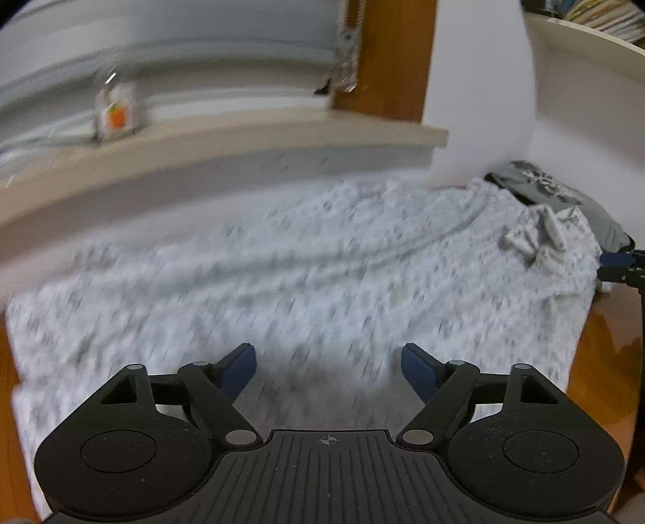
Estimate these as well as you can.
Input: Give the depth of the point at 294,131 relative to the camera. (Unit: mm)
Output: 262 mm
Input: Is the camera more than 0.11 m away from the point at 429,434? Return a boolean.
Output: False
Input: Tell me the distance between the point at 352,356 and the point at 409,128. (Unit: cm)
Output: 30.6 cm
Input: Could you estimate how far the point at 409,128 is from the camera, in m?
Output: 0.346 m
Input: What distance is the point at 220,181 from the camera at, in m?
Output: 0.282 m
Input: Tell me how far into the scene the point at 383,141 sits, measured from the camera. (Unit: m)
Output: 0.331 m
